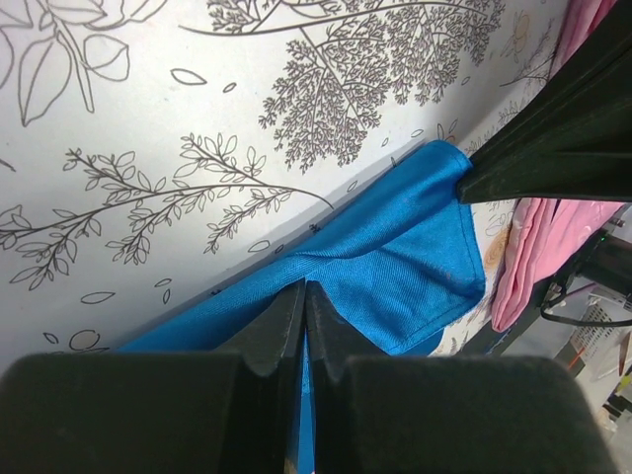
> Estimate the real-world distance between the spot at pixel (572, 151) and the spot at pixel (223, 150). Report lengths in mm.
About 129 mm, straight-line.
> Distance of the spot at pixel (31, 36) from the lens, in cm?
7 cm or so.
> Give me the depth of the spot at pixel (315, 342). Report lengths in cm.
The depth is 9 cm.
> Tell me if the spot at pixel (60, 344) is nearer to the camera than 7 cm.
no
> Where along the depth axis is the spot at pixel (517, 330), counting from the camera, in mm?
The spot at pixel (517, 330) sits about 478 mm away.
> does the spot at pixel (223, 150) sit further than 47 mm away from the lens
yes
